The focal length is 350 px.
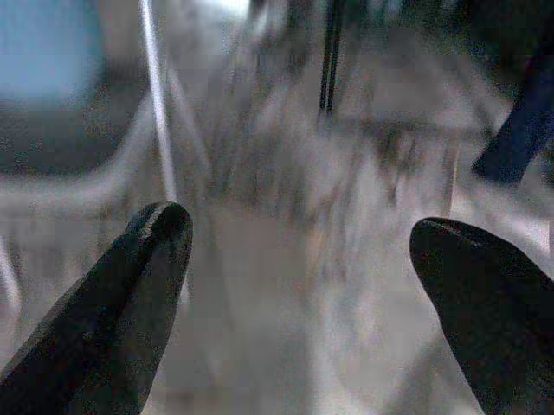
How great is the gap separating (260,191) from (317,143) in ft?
0.803

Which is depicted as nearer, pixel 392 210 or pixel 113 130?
pixel 113 130

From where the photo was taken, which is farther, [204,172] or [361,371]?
[204,172]

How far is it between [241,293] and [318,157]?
0.454m

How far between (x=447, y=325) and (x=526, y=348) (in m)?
0.023

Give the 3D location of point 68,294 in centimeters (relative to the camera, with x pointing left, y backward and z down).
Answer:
(3.8, -6.3, 1.6)

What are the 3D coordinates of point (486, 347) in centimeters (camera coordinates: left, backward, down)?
(-4.2, -7.1, 2.9)

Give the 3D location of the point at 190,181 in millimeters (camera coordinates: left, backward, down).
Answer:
(251, -984, -67)

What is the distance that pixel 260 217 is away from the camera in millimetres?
921

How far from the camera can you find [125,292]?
0.063 m

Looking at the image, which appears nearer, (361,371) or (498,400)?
(498,400)

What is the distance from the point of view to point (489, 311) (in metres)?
0.071

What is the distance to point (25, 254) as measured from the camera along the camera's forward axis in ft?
2.836

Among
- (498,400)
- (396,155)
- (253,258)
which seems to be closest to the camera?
(498,400)

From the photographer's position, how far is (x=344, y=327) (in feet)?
2.530

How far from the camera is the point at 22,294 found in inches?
31.72

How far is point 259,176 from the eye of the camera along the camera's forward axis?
99.7 cm

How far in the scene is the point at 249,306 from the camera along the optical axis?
2.623 ft

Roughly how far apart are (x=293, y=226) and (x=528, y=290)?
84.2 centimetres

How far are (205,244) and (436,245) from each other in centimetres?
82.4

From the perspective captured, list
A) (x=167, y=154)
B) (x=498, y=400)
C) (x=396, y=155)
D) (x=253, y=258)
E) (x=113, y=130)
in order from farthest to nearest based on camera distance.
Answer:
(x=396, y=155) > (x=253, y=258) > (x=167, y=154) > (x=113, y=130) > (x=498, y=400)

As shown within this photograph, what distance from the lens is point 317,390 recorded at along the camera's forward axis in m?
0.702

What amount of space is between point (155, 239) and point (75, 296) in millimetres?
20
